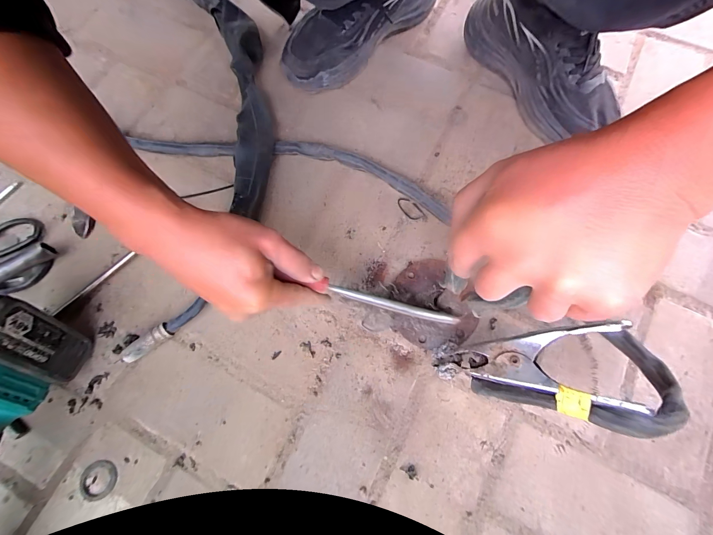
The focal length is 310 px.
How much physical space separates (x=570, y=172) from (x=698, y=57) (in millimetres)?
578

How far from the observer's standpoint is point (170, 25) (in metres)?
0.503

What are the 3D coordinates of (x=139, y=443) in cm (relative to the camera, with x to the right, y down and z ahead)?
(-22.7, 18.5, 32.2)

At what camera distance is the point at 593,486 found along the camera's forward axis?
0.309m

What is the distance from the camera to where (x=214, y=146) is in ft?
1.327

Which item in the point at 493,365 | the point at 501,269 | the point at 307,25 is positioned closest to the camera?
the point at 501,269

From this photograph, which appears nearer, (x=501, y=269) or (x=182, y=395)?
(x=501, y=269)

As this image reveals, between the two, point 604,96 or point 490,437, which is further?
point 604,96

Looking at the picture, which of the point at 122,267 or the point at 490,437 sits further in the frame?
the point at 122,267

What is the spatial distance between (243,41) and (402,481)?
56.8cm

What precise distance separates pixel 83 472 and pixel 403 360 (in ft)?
1.150

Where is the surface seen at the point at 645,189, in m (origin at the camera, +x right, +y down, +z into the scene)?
(0.128, -0.034, 0.136)

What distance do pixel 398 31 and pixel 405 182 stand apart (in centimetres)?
27.1

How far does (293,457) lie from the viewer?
318mm

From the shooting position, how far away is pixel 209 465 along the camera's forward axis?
318mm

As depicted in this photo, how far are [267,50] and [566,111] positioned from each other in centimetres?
42.8

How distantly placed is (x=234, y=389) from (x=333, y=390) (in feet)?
0.356

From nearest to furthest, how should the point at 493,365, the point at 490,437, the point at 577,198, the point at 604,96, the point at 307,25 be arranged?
1. the point at 577,198
2. the point at 493,365
3. the point at 490,437
4. the point at 604,96
5. the point at 307,25

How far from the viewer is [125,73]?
0.464 metres

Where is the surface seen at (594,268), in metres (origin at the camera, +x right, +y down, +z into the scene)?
(0.111, 0.000, 0.143)

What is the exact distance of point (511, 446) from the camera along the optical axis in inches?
12.56

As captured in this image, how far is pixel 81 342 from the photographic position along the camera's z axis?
13.17 inches

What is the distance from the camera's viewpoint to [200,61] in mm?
476
